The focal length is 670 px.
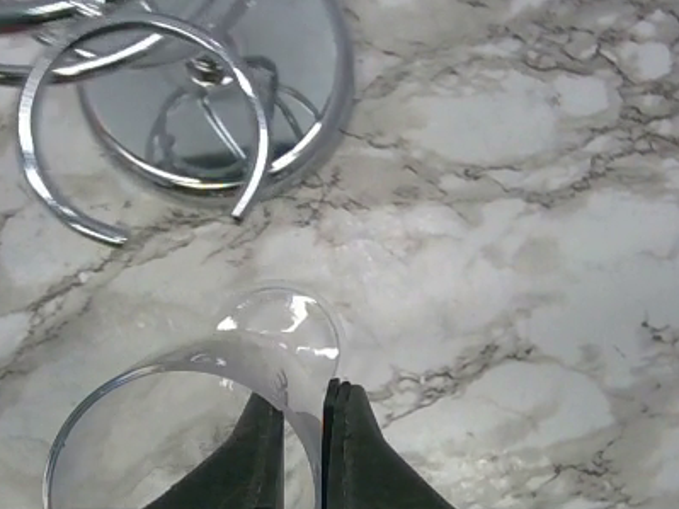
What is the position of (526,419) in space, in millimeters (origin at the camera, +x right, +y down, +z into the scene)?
(102, 90, 356)

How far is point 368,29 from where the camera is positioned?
0.37 m

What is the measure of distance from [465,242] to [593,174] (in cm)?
8.0

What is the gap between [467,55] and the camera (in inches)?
14.71

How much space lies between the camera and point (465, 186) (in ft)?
1.20

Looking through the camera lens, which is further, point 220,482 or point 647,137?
point 647,137

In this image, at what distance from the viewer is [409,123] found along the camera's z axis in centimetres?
37.0

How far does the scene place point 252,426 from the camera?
11.4 cm

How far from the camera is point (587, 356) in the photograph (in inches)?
14.16

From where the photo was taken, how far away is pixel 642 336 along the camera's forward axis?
1.185ft

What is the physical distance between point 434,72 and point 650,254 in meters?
0.15

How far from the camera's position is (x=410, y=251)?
14.31 inches

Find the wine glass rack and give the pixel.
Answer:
(211, 74)

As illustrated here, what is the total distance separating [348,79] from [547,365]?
18.7cm

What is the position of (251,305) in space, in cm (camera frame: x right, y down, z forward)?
(-4.8, 2.8, 35.9)

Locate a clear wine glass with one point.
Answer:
[176,429]

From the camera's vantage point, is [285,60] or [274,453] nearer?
[274,453]

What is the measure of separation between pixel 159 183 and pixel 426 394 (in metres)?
0.18
